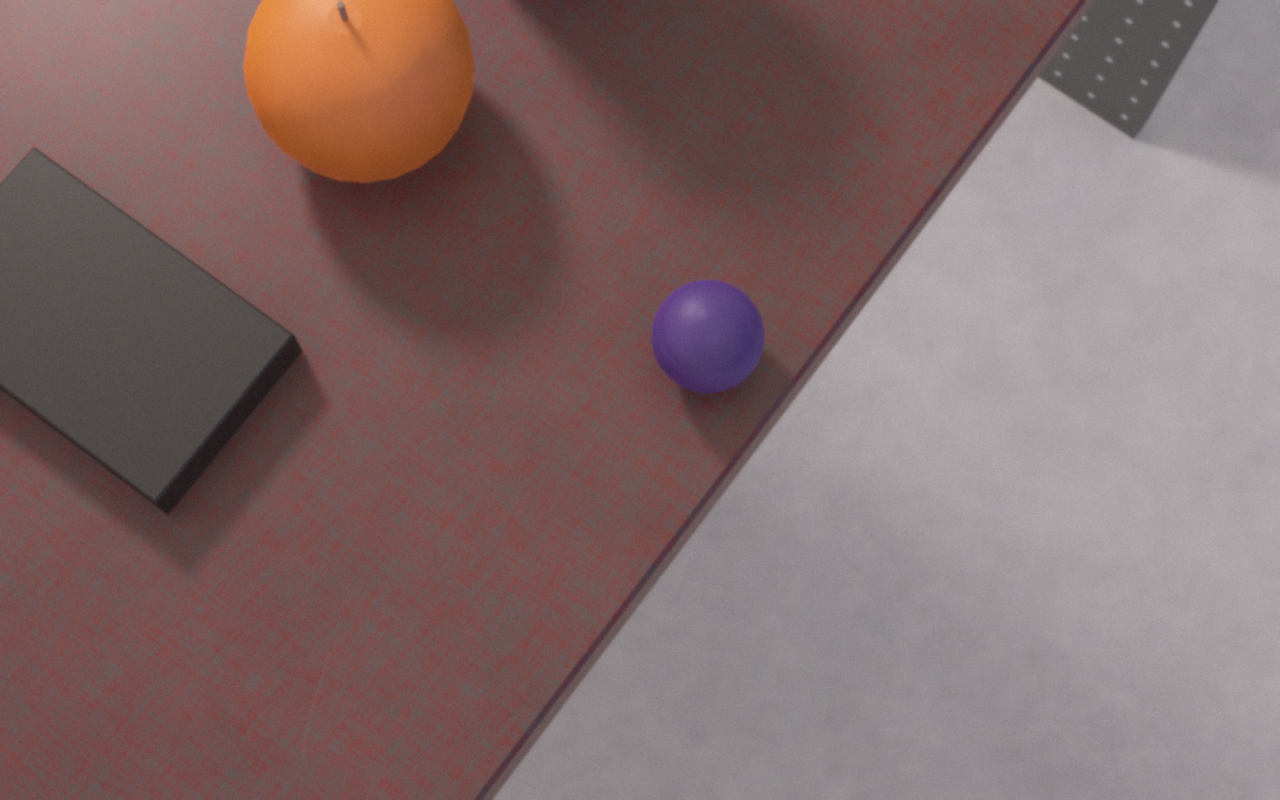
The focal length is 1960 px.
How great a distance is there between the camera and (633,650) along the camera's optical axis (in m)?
1.450

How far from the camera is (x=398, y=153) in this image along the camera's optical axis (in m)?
0.682

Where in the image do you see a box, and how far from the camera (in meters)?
(124,335), 0.689 meters

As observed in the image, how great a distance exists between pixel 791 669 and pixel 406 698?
802 millimetres

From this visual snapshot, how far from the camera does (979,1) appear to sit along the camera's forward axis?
0.748m

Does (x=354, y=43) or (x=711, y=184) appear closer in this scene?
(x=354, y=43)

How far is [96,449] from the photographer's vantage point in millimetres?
678

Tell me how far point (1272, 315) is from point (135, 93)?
3.419 feet

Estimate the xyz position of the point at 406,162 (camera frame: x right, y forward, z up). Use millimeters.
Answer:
(-82, 690, 84)

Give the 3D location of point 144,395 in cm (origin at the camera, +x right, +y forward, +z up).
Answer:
(-17.3, 68.3, 0.2)

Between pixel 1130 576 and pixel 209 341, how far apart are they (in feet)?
3.106

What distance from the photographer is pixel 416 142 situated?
682mm

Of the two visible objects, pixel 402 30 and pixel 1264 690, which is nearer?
pixel 402 30

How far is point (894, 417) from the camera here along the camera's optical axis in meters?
1.501

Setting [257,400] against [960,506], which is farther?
[960,506]

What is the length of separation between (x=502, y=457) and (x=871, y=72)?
0.203 m

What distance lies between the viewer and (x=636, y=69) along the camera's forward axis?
740 millimetres

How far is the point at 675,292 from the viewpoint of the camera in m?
0.684
